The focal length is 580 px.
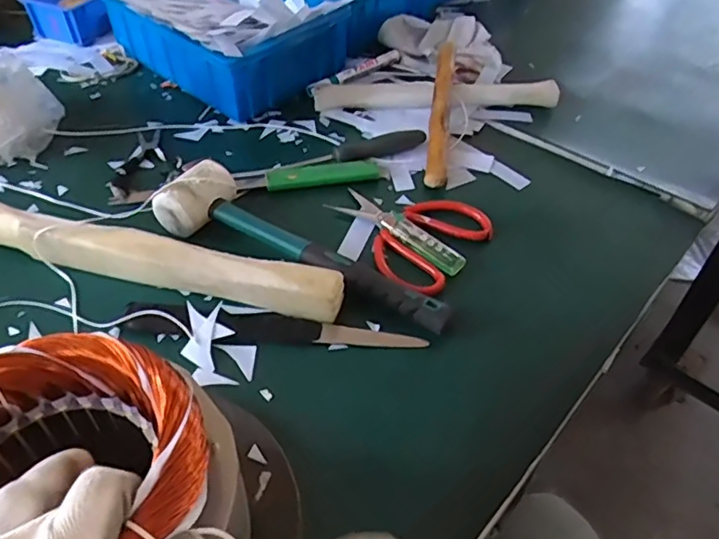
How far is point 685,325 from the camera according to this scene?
3.614ft

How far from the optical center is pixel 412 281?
0.509m

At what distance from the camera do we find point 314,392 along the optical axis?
0.434 m

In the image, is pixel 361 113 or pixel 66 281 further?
pixel 361 113

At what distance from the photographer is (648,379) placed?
3.798 ft

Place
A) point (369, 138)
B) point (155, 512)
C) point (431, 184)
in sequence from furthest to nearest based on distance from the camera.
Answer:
point (369, 138) → point (431, 184) → point (155, 512)

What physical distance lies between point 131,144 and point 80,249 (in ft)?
0.634

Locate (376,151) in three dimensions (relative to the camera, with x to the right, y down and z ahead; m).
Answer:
(0.019, -0.128, 0.625)

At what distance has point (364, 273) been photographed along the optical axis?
47.4cm

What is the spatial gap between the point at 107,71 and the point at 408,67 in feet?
1.253

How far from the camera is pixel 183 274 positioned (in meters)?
0.469

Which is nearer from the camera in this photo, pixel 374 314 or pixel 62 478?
pixel 62 478

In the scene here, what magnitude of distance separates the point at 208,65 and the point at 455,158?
28.9 centimetres

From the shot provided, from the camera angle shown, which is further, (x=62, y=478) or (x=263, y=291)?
(x=263, y=291)

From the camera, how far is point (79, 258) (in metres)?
0.483

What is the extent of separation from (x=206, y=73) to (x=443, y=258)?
13.76 inches

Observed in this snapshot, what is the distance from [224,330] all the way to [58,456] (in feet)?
0.691

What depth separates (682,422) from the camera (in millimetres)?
1158

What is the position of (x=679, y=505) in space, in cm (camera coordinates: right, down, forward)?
(61.9, 45.6, 111.5)

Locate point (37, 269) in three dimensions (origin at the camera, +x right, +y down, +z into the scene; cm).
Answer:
(-27.6, 0.0, 49.3)

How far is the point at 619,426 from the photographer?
1.178m

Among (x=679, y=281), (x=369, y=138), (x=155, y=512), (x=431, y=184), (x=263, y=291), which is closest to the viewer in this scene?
(x=155, y=512)

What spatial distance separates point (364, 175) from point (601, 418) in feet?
2.870
